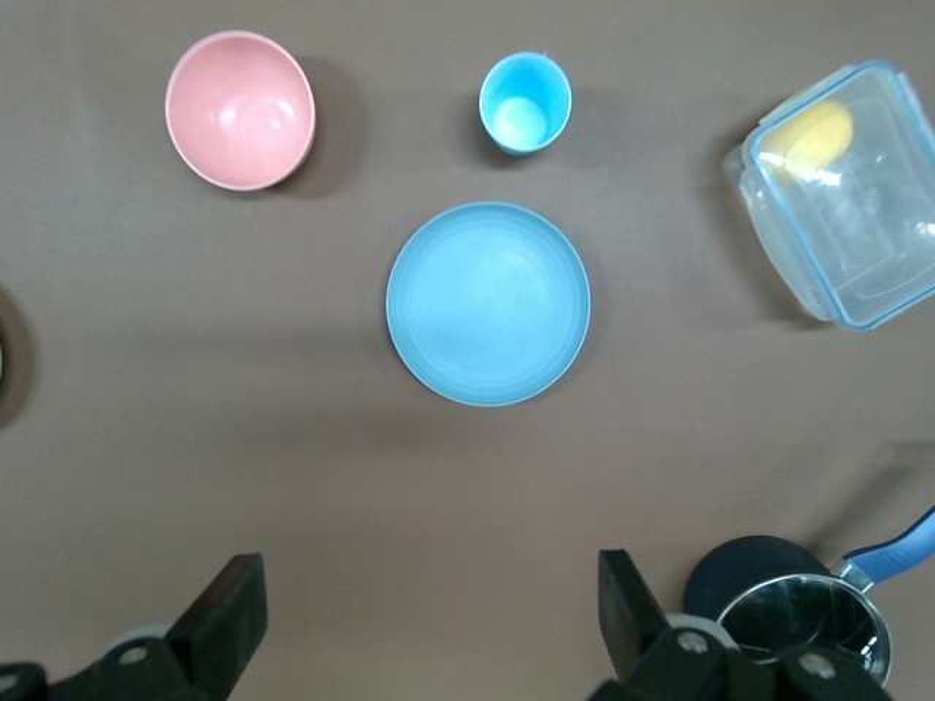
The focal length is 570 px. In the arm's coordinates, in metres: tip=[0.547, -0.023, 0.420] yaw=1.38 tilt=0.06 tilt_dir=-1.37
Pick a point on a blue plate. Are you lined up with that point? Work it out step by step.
Blue plate: pixel (488, 304)
Spot straight below the gripper: (481, 353)
Gap right in the picture ~ 0.009 m
Gap up in the picture ~ 0.050 m
Picture right, in the arm's axes = (cos(yaw), sin(yaw)) = (cos(1.38), sin(1.38)) = (0.190, 0.982)
Picture up, in the arm's axes = (-sin(yaw), cos(yaw)) = (-0.982, 0.190)
Move = gap right * picture right + gap up * picture up = 0.009 * (0.190, 0.982) + 0.050 * (-0.982, 0.190) = (-0.047, 0.018) m
Goal = tip + move = (0.547, -0.023) + (-0.047, 0.018) = (0.500, -0.005) m
Distance to move = sqrt((-0.047)**2 + 0.018**2) = 0.050 m
Lined up (within 0.02 m)? 0.050 >= 0.02, so no
